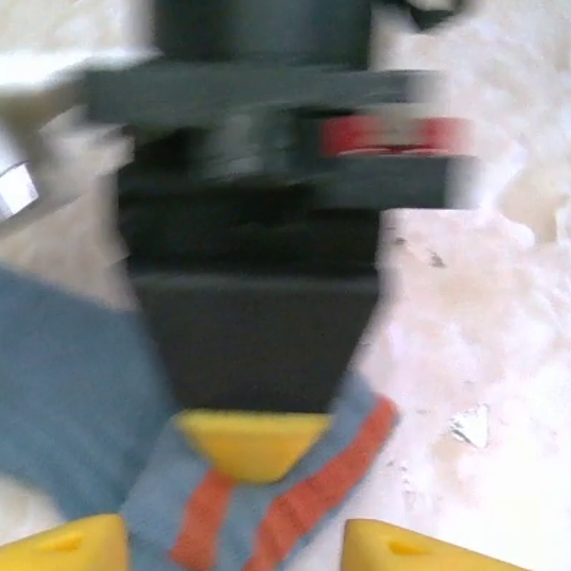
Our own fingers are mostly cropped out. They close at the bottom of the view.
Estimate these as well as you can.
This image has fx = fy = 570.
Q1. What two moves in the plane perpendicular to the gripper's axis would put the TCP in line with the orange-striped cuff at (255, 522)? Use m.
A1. right by 0.01 and down by 0.04

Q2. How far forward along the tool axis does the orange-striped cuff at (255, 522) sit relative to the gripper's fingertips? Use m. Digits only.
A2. 0.04

